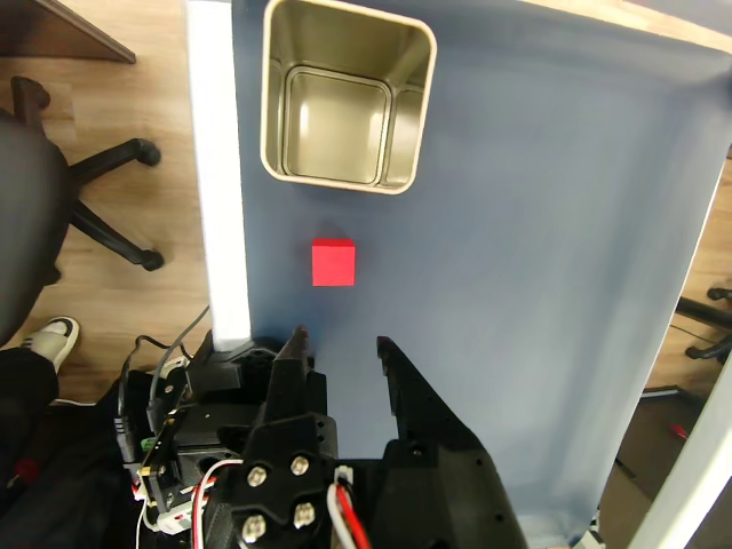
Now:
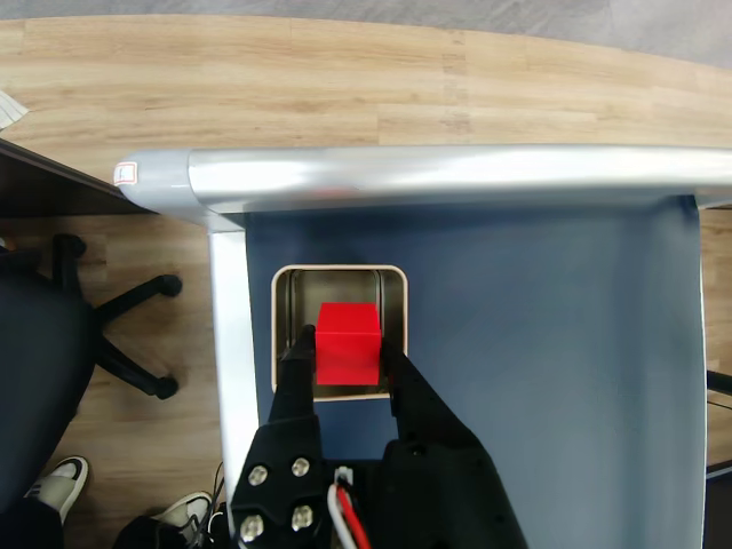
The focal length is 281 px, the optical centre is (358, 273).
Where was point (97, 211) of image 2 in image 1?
[58, 49]
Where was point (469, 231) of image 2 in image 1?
[495, 70]
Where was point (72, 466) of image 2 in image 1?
[62, 324]
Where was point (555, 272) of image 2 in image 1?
[574, 141]
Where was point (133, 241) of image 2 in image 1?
[102, 95]
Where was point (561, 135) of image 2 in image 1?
hidden
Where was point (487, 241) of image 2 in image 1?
[513, 88]
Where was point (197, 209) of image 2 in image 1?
out of view
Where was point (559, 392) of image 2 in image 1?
[540, 269]
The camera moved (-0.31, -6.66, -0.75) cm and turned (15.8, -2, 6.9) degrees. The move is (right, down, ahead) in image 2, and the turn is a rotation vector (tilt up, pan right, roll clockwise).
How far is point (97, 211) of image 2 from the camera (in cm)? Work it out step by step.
Same point in image 1: (58, 49)
Lens distortion: too large to triangulate
Estimated depth ~ 73.1 cm
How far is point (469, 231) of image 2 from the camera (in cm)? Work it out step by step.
Same point in image 1: (495, 70)
Lens distortion: small
With the camera's turn undone = (495, 70) rotated by (-15.8, 2, -6.9) degrees = (468, 156)
Disparity in y = 156 - 231 = -75 px
Pixels from centre = 156 - 273 = -117 px
Depth = (focal length * move down - pixels from centre * move ahead) / disparity = (281 * (-6.66) - (-117) * (-0.75)) / (-75) = (-1871.46 - 87.75) / (-75) = -1959.21 / (-75) = 26.1 cm
